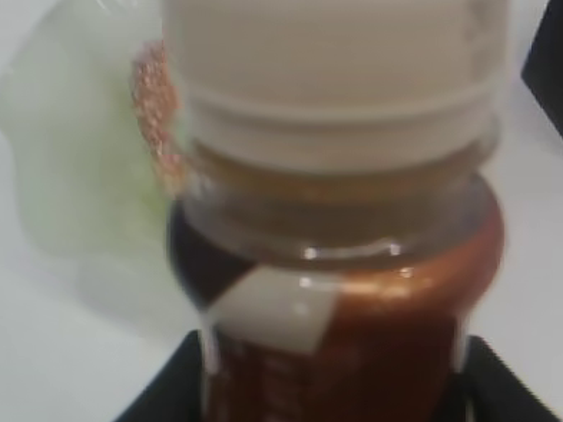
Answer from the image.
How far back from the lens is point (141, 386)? Its depth is about 29.3 cm.
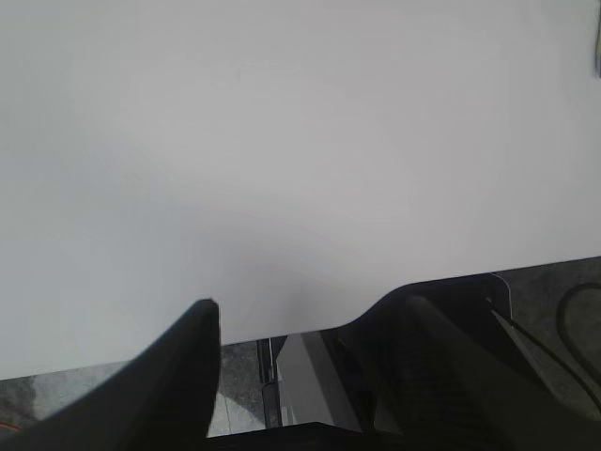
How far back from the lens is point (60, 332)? Its depth is about 32.1 cm.
